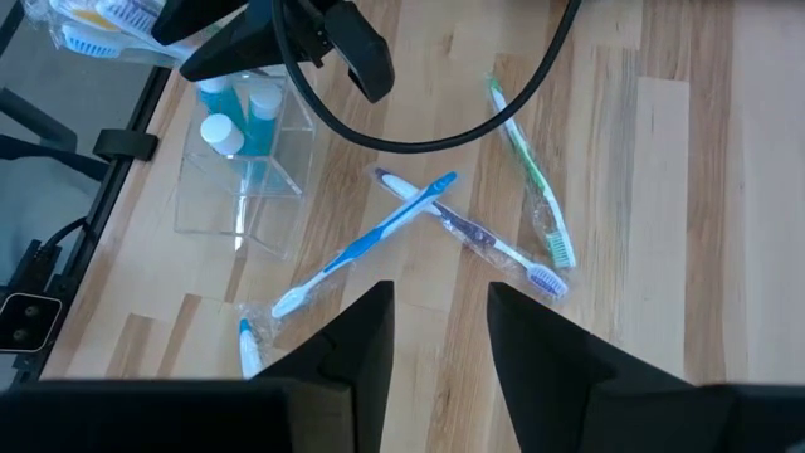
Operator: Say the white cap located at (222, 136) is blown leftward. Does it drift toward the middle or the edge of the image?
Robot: the edge
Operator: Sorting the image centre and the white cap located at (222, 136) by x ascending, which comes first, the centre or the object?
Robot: the object
